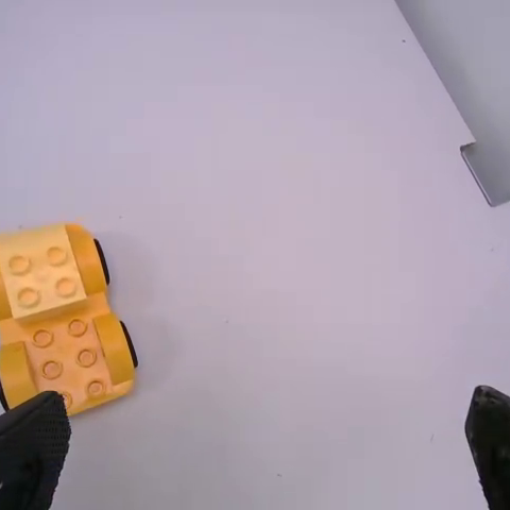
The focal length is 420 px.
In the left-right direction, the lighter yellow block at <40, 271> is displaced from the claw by 10 centimeters to the left.
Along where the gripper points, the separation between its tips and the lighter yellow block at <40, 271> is 10 centimeters.
